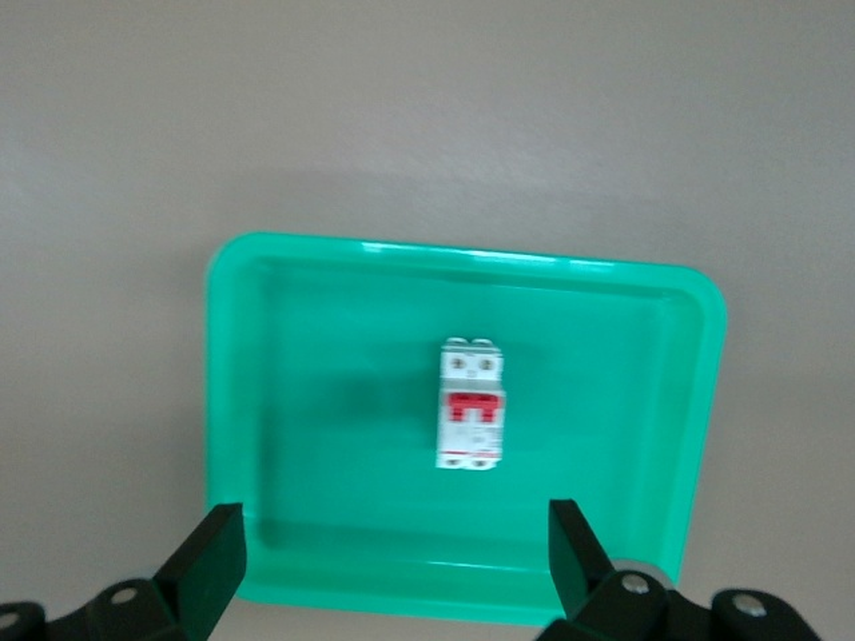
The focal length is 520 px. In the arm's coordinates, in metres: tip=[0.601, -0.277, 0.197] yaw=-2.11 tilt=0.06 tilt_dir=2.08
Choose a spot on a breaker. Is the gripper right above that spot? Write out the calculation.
Breaker: at (470, 406)
Where the gripper would land: (421, 357)
Gap right in the picture ~ 0.031 m
Gap up in the picture ~ -0.013 m
Picture right, in the arm's axes = (cos(yaw), sin(yaw)) = (cos(-2.11), sin(-2.11)) = (-0.513, -0.858)
Picture up, in the arm's axes = (-sin(yaw), cos(yaw)) = (0.858, -0.513)
Move = gap right * picture right + gap up * picture up = 0.031 * (-0.513, -0.858) + (-0.013) * (0.858, -0.513) = (-0.027, -0.020) m
New position = tip + move = (0.601, -0.277) + (-0.027, -0.020) = (0.574, -0.297) m
Length of the move = sqrt((-0.027)**2 + (-0.020)**2) = 0.034 m
Lined up (within 0.02 m)? 0.034 >= 0.02, so no
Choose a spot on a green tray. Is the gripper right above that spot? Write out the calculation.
Green tray: at (239, 401)
Where the gripper would land: (421, 357)
Gap right in the picture ~ -0.126 m
Gap up in the picture ~ -0.027 m
Picture right, in the arm's axes = (cos(yaw), sin(yaw)) = (cos(-2.11), sin(-2.11)) = (-0.513, -0.858)
Picture up, in the arm's axes = (-sin(yaw), cos(yaw)) = (0.858, -0.513)
Move = gap right * picture right + gap up * picture up = -0.126 * (-0.513, -0.858) + (-0.027) * (0.858, -0.513) = (0.041, 0.122) m
New position = tip + move = (0.601, -0.277) + (0.041, 0.122) = (0.642, -0.155) m
Length of the move = sqrt(0.041**2 + 0.122**2) = 0.129 m
Lined up (within 0.02 m)? 0.129 >= 0.02, so no
